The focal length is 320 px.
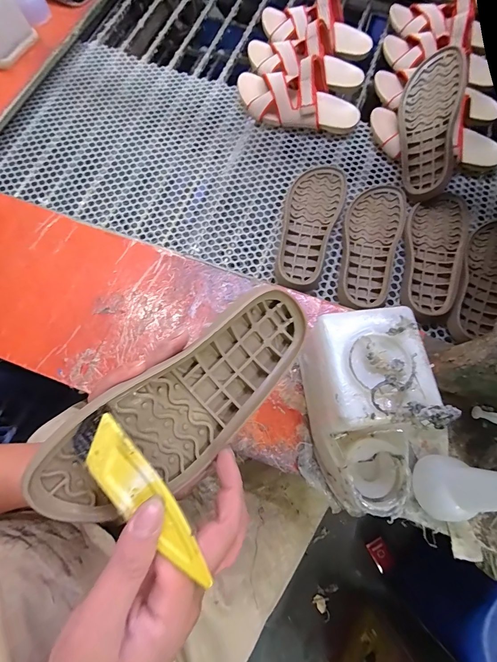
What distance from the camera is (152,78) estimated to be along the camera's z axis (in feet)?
2.180

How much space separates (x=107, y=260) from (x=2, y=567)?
37.0cm

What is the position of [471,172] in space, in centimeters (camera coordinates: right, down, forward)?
(41.2, -29.3, 58.3)

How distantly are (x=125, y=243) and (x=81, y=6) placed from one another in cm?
58.5

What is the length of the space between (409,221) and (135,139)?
0.539 metres

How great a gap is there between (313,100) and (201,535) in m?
0.678

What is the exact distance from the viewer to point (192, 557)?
7.95 inches

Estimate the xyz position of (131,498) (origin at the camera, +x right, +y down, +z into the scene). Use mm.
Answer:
(-79, 112, 212)

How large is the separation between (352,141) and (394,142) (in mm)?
77

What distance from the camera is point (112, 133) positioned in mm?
625

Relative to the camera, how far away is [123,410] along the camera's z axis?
9.30 inches

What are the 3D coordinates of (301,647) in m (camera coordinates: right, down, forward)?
(0.154, 0.919, 0.913)

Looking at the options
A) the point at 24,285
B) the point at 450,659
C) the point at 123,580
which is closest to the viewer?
the point at 123,580

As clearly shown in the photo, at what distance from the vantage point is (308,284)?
0.500 metres

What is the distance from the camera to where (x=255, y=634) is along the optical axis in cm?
37.3

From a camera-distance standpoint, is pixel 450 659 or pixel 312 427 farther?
pixel 450 659

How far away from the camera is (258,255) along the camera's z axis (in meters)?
0.534

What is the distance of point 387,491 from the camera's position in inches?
13.93

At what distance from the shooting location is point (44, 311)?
444 mm

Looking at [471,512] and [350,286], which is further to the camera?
[350,286]

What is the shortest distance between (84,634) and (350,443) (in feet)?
0.917

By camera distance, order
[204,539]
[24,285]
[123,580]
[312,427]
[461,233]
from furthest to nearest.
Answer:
[461,233] > [24,285] > [312,427] > [204,539] > [123,580]

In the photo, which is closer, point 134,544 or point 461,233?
point 134,544
